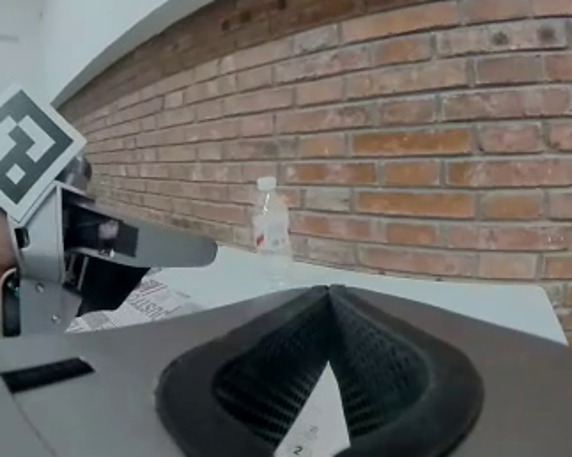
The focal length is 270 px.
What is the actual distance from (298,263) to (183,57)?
718mm

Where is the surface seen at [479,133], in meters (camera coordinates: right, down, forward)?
(0.330, -0.148, 0.364)

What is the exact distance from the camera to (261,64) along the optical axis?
0.570 meters

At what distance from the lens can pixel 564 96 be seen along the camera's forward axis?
0.846 ft

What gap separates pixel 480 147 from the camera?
37.0cm

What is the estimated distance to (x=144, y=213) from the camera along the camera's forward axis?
1.107m

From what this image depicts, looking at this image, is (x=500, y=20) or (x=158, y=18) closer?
(x=500, y=20)

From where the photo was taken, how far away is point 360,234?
0.559 m

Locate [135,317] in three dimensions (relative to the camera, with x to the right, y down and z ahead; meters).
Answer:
(-0.248, 0.156, 0.436)

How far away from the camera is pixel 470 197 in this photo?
409mm

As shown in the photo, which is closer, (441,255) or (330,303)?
(330,303)

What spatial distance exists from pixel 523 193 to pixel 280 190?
1.677 ft

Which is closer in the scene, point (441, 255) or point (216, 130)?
point (441, 255)

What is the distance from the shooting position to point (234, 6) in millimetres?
560

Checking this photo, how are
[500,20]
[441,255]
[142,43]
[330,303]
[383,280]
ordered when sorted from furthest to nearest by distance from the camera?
[142,43], [383,280], [441,255], [500,20], [330,303]

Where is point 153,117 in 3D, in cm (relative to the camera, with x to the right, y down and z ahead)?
(-50.4, -38.1, 89.9)

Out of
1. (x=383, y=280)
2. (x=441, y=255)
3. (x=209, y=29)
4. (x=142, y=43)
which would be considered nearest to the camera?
(x=441, y=255)

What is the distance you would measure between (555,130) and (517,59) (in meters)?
0.138

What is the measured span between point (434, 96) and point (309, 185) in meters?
0.325

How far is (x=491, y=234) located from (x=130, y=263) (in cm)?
52.3

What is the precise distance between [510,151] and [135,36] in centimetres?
109.7

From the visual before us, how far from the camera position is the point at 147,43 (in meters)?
0.828

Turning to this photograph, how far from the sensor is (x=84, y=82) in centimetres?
113.9
